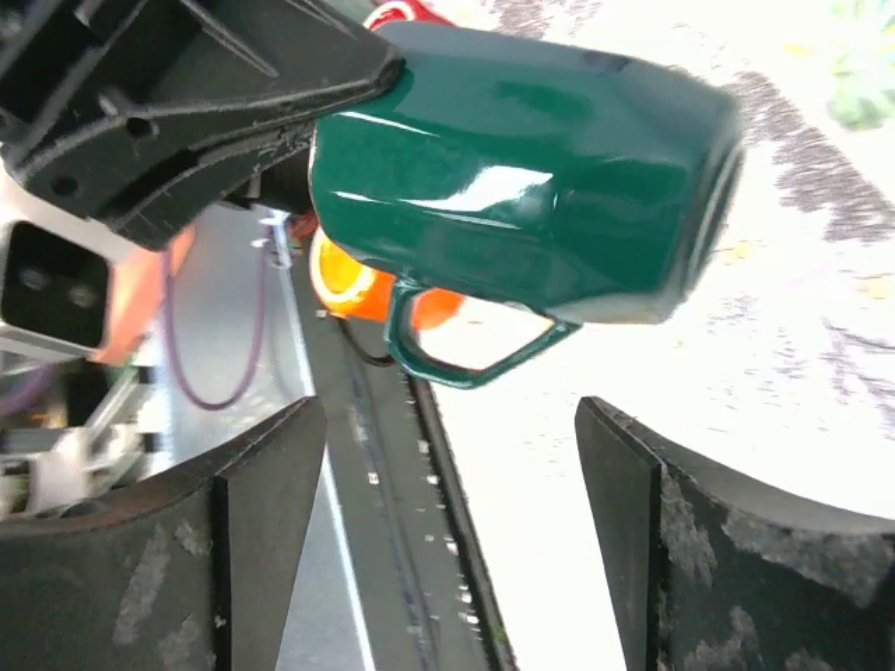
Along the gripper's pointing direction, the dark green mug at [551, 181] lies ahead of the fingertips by 3 centimetres.
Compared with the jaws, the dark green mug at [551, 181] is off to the right.
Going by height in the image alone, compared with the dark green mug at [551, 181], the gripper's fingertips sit lower.
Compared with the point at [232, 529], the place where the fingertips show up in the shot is higher.
